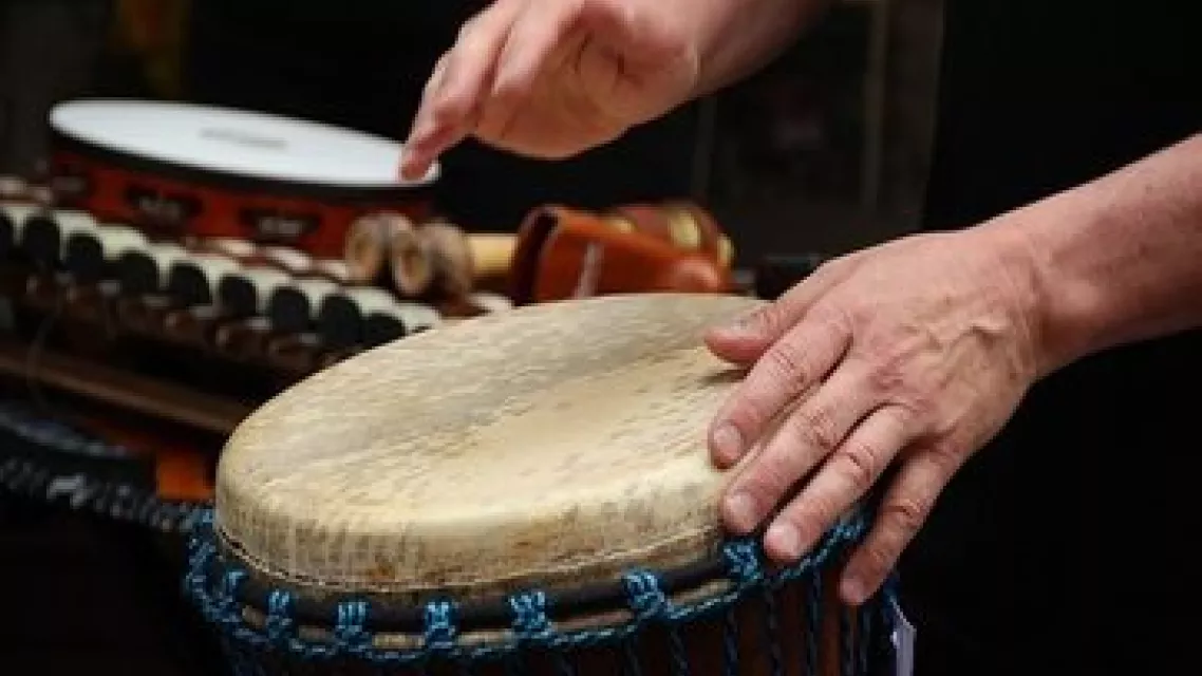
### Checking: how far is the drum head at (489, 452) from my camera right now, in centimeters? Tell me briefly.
The drum head at (489, 452) sits 128.8 cm from the camera.

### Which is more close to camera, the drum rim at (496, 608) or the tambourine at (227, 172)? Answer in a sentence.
Of the drum rim at (496, 608) and the tambourine at (227, 172), nearest the camera position is the drum rim.

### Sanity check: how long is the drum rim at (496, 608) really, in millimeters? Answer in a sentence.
The physical length of the drum rim at (496, 608) comes to roughly 288 mm.

